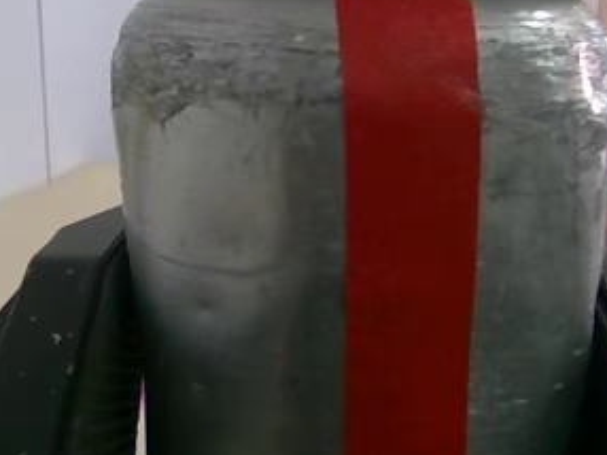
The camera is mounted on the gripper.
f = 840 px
the jar at pixel 361,373 z-depth ... 7 cm
point-to-point distance the surface at 217,283–the surface at 20,315 ... 2 cm
the surface at 217,283 camera range ... 7 cm
